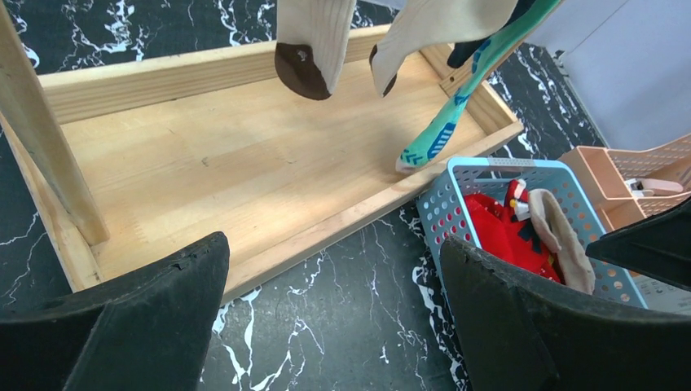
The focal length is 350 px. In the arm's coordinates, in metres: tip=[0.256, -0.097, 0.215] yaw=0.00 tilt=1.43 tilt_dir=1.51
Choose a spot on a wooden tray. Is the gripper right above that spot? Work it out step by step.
Wooden tray: at (212, 154)
Going straight down, the gripper lands at: (252, 327)
Offset right in the picture ≈ -0.064 m
Offset up in the picture ≈ 0.167 m
Picture right, in the arm's axes = (cos(yaw), sin(yaw)) = (cos(0.00), sin(0.00)) = (1.000, 0.000)
Picture up, in the arm's axes = (-sin(yaw), cos(yaw)) = (0.000, 1.000)
Move = offset right × picture right + offset up × picture up = -0.064 × (1.000, 0.000) + 0.167 × (0.000, 1.000) = (-0.064, 0.167) m
Target = tip + move = (0.256, -0.097) + (-0.064, 0.167) = (0.192, 0.070) m
Length of the move = √((-0.064)² + 0.167²) = 0.179 m
Lined up (within 0.02 m)? 0.179 ≥ 0.02, so no
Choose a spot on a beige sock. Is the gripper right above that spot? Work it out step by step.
Beige sock: at (433, 22)
Going straight down, the gripper lands at: (252, 327)
Offset right in the picture ≈ 0.071 m
Offset up in the picture ≈ 0.179 m
Picture right, in the arm's axes = (cos(yaw), sin(yaw)) = (cos(0.00), sin(0.00)) = (1.000, 0.000)
Picture up, in the arm's axes = (-sin(yaw), cos(yaw)) = (0.000, 1.000)
Move = offset right × picture right + offset up × picture up = 0.071 × (1.000, 0.000) + 0.179 × (0.000, 1.000) = (0.071, 0.179) m
Target = tip + move = (0.256, -0.097) + (0.071, 0.179) = (0.327, 0.082) m
Length of the move = √(0.071² + 0.179²) = 0.193 m
Lined up (within 0.02 m)? 0.193 ≥ 0.02, so no
